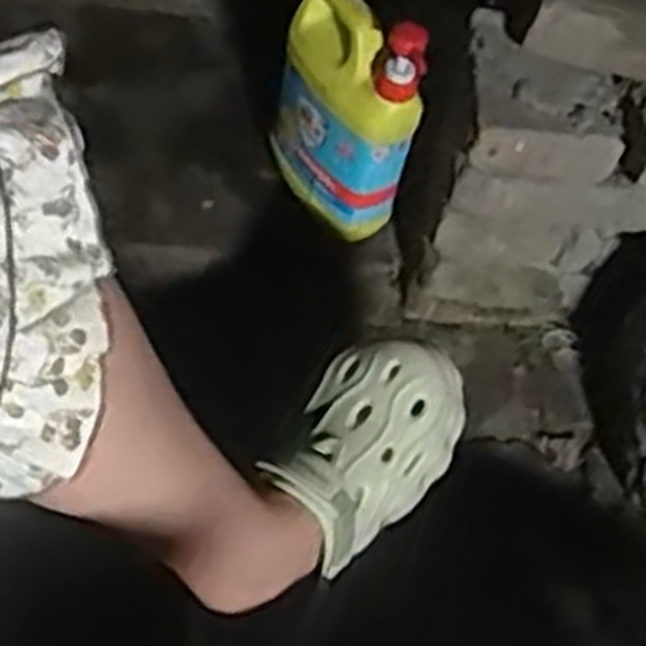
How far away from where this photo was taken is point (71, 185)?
1.450ft

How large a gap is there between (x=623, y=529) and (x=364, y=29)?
0.441m

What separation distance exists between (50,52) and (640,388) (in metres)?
0.586

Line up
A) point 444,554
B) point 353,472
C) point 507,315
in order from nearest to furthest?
point 353,472 → point 444,554 → point 507,315

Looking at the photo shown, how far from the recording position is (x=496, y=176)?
2.758 feet

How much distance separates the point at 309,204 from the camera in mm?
1005

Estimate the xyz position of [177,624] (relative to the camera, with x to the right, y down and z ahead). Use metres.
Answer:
(-0.104, 0.212, 0.804)

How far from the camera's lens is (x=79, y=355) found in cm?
48.3

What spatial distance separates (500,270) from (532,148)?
17.4 cm

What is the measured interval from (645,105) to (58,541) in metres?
0.545

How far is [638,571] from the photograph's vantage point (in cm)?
86.1

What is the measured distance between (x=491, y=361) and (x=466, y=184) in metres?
0.194

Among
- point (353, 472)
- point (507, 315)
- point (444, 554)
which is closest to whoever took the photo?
point (353, 472)

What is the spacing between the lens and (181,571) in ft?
2.253

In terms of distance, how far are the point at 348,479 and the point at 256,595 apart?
0.094 metres

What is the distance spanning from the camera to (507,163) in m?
0.824

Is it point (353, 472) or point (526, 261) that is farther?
point (526, 261)

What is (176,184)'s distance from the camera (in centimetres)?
106.3

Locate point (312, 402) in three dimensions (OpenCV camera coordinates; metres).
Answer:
(-0.008, 0.055, 0.790)

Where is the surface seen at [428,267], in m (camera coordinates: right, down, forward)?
(0.092, -0.050, 0.970)

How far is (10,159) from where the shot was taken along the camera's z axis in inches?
16.89

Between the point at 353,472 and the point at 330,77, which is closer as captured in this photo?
the point at 353,472
